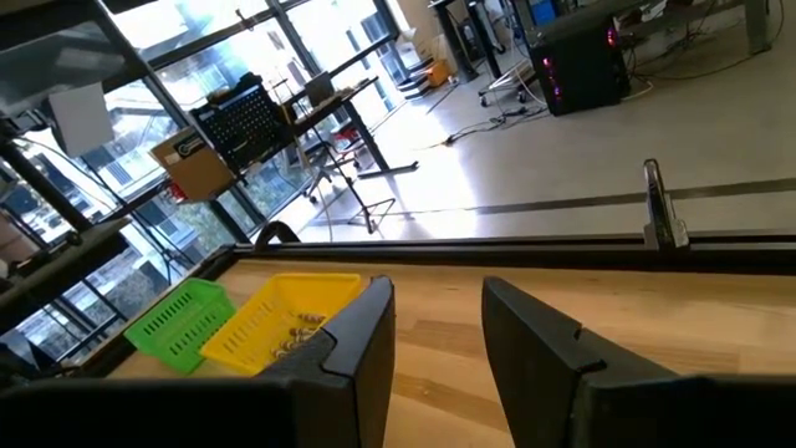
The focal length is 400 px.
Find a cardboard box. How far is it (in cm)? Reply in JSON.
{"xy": [194, 167], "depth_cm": 224.2}
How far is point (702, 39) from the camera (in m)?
2.715
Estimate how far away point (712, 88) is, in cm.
217.1
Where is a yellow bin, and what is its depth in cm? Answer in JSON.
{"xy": [294, 294], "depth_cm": 45.1}
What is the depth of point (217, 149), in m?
2.215
